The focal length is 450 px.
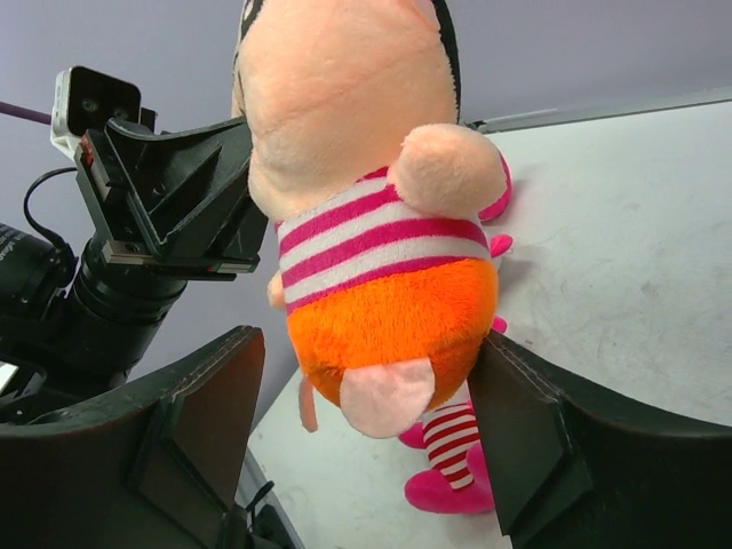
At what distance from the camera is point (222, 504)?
0.11 meters

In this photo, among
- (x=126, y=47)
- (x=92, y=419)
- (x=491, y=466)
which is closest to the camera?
(x=92, y=419)

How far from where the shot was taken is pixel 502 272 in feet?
1.94

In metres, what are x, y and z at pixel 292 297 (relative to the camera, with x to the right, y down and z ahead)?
(-0.022, 0.008, 0.140)

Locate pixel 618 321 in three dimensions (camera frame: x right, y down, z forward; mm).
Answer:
(250, 48, 439)

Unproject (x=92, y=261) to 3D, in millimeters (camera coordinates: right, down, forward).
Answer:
(-150, -6, 247)

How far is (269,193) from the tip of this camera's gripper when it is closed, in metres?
0.05

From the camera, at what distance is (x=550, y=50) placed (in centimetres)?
65.0

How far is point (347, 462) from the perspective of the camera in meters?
0.58

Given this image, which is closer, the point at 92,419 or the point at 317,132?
the point at 92,419

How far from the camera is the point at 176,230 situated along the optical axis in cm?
20.2

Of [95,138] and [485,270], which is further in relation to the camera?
[95,138]

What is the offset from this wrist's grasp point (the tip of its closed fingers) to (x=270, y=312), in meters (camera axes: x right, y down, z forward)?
(-0.159, 0.051, 0.634)

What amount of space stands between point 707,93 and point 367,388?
2.100ft

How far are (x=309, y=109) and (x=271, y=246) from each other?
65.2cm

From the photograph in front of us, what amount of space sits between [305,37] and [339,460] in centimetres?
55.8

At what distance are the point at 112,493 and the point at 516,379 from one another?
0.260 ft

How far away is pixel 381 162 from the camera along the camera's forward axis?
0.14 metres

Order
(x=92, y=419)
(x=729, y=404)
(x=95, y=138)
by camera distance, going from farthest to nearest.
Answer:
1. (x=729, y=404)
2. (x=95, y=138)
3. (x=92, y=419)

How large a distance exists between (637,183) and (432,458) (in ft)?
1.29

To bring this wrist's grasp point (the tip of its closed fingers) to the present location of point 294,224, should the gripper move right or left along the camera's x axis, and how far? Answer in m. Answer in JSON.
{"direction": "left", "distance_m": 0.019}

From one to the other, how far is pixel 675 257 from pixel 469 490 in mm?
299

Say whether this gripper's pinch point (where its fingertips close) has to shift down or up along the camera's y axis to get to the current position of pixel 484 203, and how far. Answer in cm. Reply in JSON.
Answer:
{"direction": "up", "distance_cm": 3.8}

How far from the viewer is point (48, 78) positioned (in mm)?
574

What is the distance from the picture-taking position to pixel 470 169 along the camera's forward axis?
112 mm

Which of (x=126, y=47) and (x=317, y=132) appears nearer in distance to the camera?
(x=317, y=132)

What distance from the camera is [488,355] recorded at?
0.402 ft
